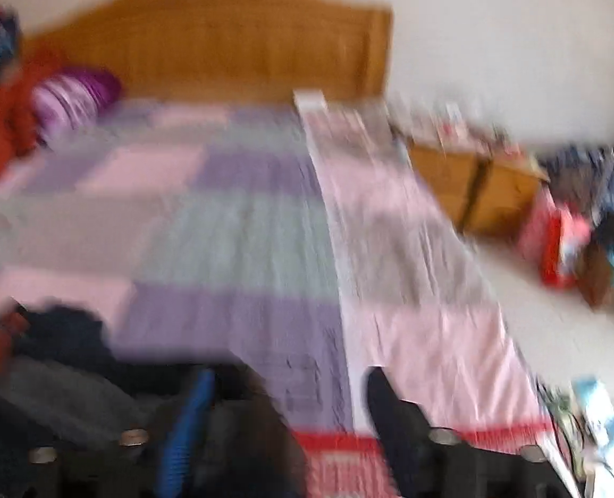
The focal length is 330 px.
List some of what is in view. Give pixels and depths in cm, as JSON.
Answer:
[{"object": "purple pillow", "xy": [70, 95], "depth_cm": 102.6}, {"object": "wooden headboard", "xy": [220, 37], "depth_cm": 131.0}]

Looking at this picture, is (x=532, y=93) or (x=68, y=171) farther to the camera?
(x=532, y=93)

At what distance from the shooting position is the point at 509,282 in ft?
4.855

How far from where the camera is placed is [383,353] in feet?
1.370

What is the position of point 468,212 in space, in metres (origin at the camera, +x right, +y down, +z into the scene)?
(0.855, -0.213, 1.605)

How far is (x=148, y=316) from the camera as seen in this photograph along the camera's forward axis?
40.9cm

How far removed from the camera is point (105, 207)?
0.644 m

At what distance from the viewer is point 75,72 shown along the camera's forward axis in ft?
3.718

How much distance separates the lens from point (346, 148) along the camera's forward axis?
3.659ft

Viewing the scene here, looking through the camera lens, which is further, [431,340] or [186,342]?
[431,340]

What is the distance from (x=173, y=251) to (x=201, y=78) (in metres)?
1.254

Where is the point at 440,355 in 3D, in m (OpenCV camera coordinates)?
(0.195, 0.148, 0.429)

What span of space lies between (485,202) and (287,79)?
46.62 inches

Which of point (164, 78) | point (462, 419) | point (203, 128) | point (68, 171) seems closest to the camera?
point (462, 419)

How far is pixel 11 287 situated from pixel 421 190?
1029mm

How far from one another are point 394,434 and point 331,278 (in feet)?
1.472

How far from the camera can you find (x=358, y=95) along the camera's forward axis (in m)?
1.511

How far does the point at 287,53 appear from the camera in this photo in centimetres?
137.9
